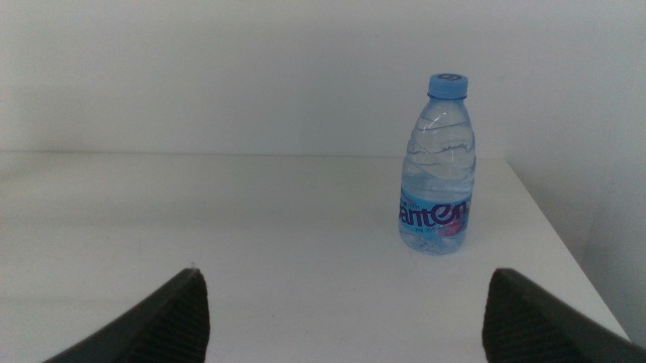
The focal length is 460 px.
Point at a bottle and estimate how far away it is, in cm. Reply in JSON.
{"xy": [438, 169], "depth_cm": 40.6}
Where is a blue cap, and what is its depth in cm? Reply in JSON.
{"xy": [447, 85], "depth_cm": 37.8}
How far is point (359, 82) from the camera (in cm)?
60.1
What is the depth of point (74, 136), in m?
0.664
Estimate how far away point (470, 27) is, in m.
0.559
